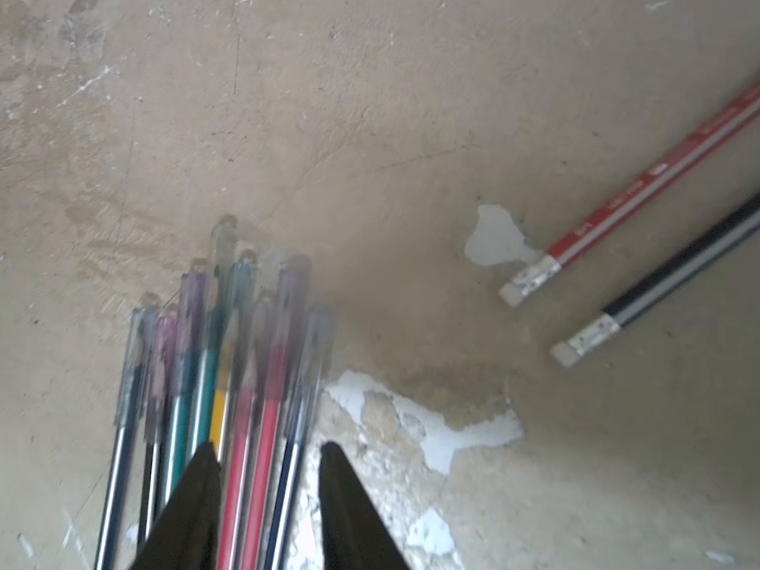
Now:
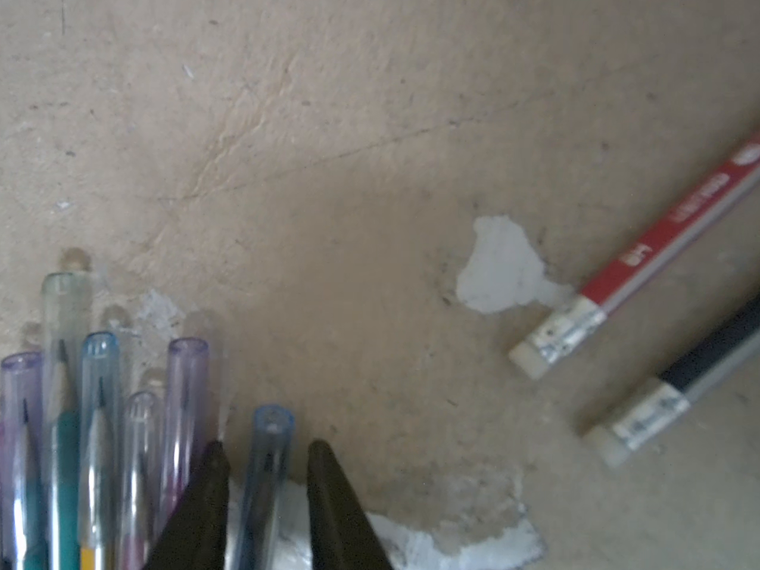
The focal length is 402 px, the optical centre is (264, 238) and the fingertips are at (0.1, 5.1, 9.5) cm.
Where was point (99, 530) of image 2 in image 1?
[229, 382]
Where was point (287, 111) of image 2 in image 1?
[361, 138]
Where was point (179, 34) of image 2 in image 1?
[300, 95]
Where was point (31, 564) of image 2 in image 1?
[183, 402]
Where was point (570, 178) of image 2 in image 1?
[541, 182]
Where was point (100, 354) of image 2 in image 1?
[240, 274]
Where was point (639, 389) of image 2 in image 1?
[589, 320]
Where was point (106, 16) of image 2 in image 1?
[260, 85]
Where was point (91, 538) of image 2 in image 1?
[224, 386]
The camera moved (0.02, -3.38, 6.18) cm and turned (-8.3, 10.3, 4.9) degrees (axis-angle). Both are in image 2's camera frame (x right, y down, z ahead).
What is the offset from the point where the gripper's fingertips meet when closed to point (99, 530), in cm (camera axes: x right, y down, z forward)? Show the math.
In image 1: (229, 382)
Lens distortion: small
With the camera's turn undone = (229, 382) rotated by (8.3, -10.3, -4.9) degrees = (167, 328)
Parallax in y = 328 - 530 = -202 px
Pixels from centre = 328 - 238 = 90 px
Depth = (focal length · move down - pixels from centre · move ahead) / parallax = (402 · (-3.38) - 90 · 6.18) / (-202) = (-1358.76 - 556.2) / (-202) = -1914.96 / (-202) = 9.5 cm
Right of the camera ≈ -3.9 cm
Down from the camera ≈ 6.5 cm
Offset = (right, down, depth) - fingertips = (-3.9, 6.5, 9.5) - (0.1, 5.1, 9.5) = (-4.0, 1.4, 0.0) cm
Is that point where the fingertips would close? maybe
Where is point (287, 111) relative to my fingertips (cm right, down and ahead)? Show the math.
In image 1: (361, 138)
Lens distortion: small, but non-square pixels can throw off triangulation
Depth by eye ≈ 9.5 cm
Right of the camera ≈ 0.5 cm
Down from the camera ≈ -2.8 cm
Offset = (right, down, depth) - fingertips = (0.5, -2.8, 9.5) - (0.1, 5.1, 9.5) = (0.4, -7.9, 0.0) cm
Is that point where the fingertips would close? no
